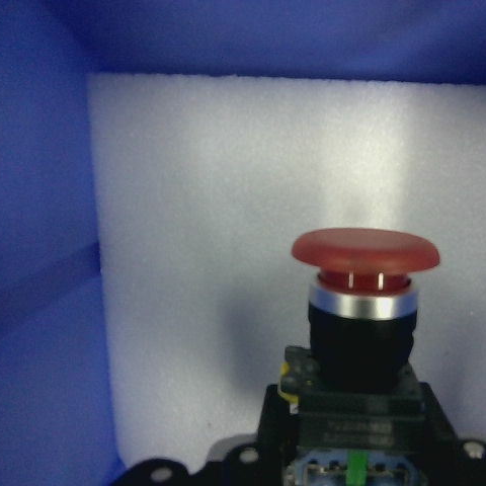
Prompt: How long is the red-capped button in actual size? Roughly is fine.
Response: About 0.04 m.

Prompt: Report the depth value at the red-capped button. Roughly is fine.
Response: It's roughly 0.12 m from the lens.

